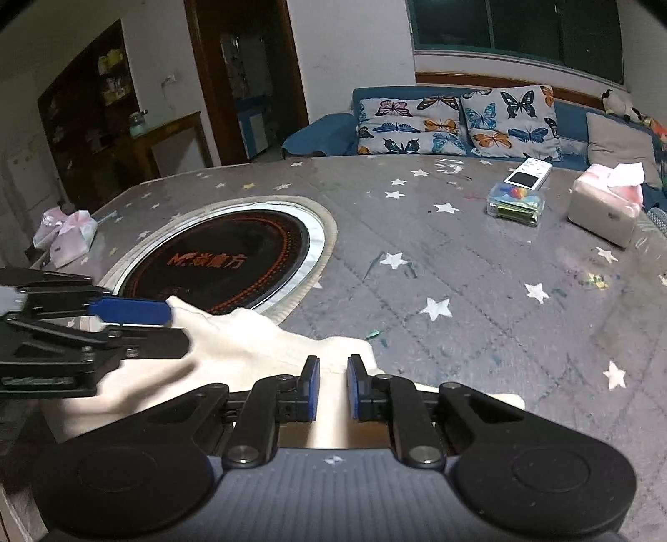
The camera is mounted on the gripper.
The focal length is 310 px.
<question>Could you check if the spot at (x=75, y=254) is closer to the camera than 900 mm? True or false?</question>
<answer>true</answer>
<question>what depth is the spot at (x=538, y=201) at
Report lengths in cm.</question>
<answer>28.7</answer>
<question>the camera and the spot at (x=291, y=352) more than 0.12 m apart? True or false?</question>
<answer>true</answer>
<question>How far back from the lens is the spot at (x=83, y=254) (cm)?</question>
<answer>42.0</answer>
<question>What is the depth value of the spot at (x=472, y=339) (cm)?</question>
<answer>18.7</answer>
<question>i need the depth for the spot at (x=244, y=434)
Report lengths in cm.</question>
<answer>6.3</answer>
